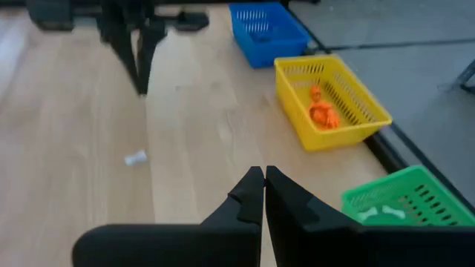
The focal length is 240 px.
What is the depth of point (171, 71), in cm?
42.4
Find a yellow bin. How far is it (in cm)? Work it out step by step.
Location: (304, 71)
Opposite edges: (308, 56), (353, 143)
Size in the image = sqrt((353 - 308)^2 + (143 - 56)^2) = 98 px
True size ≈ 15.3 cm
Distance from the camera = focal length * true size / size in the image = 240 * 15.3 / 98 = 37.5 cm
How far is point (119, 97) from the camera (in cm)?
37.1
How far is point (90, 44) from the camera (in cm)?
45.7
